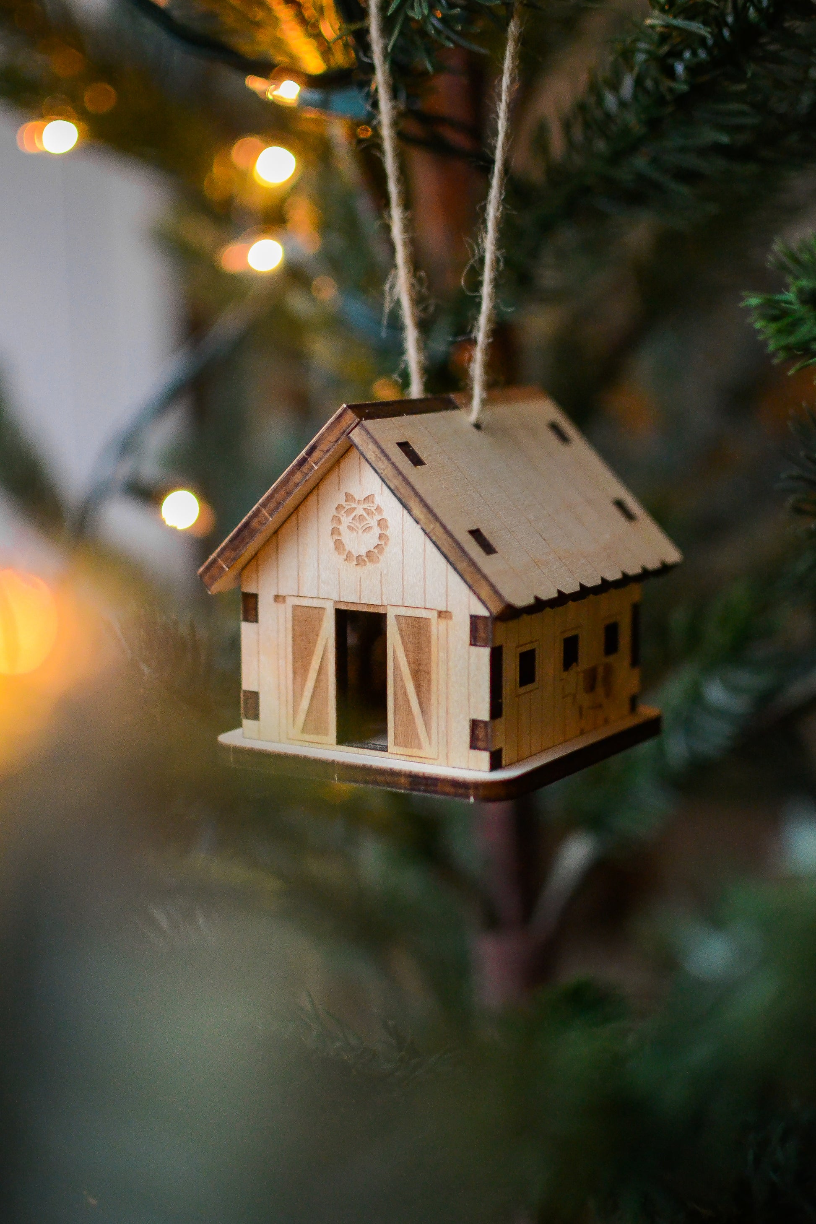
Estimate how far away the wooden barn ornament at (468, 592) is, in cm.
58.4
